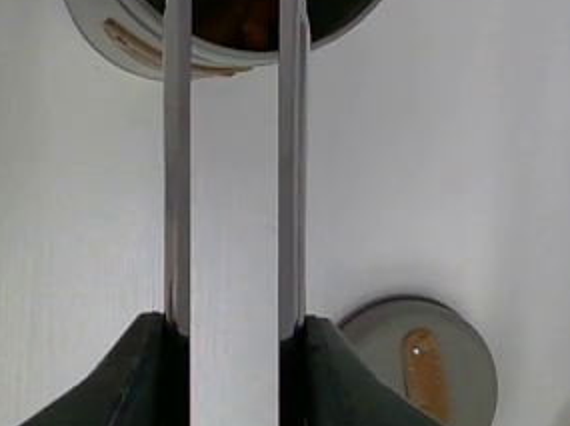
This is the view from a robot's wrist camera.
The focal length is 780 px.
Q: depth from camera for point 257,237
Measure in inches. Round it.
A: ~16 inches
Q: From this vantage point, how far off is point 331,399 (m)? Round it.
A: ~0.10 metres
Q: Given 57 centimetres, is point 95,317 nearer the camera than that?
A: yep
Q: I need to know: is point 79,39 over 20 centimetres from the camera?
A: yep
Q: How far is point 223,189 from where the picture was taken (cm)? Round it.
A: ~39 centimetres
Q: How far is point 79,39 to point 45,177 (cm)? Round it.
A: ~7 centimetres
